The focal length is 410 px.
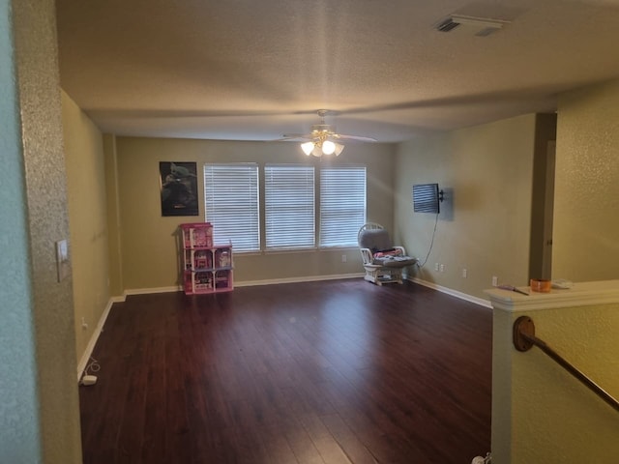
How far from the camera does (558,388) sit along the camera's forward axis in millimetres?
2041

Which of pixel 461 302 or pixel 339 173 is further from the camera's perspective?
pixel 339 173

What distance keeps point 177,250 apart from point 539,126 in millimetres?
5200

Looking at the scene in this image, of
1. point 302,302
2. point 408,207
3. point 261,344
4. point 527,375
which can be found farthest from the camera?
point 408,207

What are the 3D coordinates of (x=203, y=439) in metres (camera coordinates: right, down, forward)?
(-0.65, 1.27, 2.50)

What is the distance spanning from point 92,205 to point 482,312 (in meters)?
4.75

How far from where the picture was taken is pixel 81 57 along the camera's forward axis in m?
2.60

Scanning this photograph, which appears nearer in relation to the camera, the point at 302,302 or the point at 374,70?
the point at 374,70

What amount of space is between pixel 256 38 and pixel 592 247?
3100mm

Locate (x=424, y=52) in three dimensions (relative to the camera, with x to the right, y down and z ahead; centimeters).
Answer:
(72, -113, 257)

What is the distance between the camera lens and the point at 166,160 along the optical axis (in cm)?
623

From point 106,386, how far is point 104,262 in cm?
251

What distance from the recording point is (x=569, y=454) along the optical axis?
6.85 ft

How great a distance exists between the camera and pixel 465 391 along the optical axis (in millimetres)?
3074

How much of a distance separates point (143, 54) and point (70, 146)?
141 cm

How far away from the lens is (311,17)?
207 cm

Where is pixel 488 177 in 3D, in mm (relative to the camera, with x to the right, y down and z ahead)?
(2318, -706, 5281)

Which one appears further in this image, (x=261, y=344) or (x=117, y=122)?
(x=117, y=122)

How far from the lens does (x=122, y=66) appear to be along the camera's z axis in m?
2.78

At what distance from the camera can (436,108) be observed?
4262mm

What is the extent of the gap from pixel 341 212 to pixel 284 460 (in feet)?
17.2

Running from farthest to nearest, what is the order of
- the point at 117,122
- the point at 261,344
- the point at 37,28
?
the point at 117,122
the point at 261,344
the point at 37,28

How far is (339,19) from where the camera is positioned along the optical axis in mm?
2090
